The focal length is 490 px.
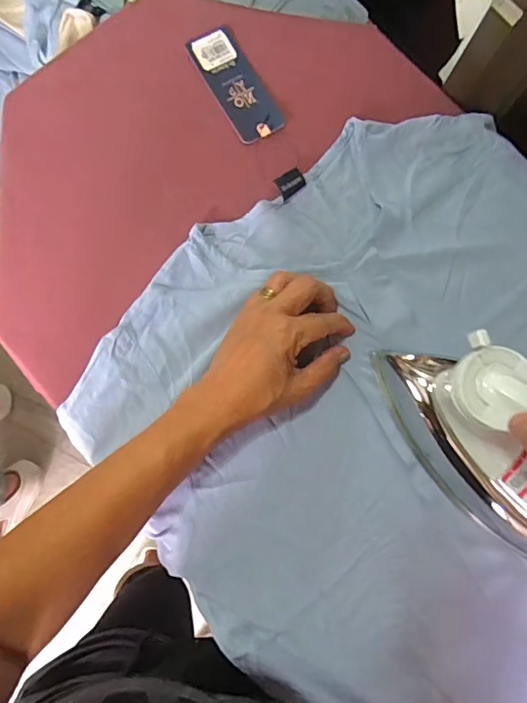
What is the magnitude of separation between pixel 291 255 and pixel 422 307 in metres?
0.125

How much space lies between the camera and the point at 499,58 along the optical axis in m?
0.412

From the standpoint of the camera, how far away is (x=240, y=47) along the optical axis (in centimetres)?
47.1

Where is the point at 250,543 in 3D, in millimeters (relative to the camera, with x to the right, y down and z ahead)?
(-10, 152, 386)

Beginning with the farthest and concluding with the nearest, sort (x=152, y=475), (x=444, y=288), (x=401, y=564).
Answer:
1. (x=444, y=288)
2. (x=401, y=564)
3. (x=152, y=475)

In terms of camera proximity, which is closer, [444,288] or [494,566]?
[494,566]

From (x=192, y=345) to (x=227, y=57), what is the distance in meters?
0.283

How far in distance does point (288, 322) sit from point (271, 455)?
11.3 centimetres

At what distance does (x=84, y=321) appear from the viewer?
414mm

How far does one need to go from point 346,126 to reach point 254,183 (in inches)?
4.01

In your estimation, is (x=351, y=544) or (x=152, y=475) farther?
(x=351, y=544)

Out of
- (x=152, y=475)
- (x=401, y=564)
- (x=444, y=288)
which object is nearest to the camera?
(x=152, y=475)

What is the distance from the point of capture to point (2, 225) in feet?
1.408

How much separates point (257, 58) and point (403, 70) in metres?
0.144

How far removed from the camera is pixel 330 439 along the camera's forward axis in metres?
0.406

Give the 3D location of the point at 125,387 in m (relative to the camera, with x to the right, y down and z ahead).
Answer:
(-0.115, 0.030, 0.405)

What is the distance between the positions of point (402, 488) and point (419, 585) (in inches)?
2.93

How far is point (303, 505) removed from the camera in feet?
1.299

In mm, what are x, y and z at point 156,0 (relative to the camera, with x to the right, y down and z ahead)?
(-108, -357, 494)

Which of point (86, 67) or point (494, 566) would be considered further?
point (86, 67)

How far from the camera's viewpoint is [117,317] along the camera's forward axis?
41.5 centimetres

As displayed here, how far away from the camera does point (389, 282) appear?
428 millimetres

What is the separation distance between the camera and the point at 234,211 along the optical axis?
17.57 inches
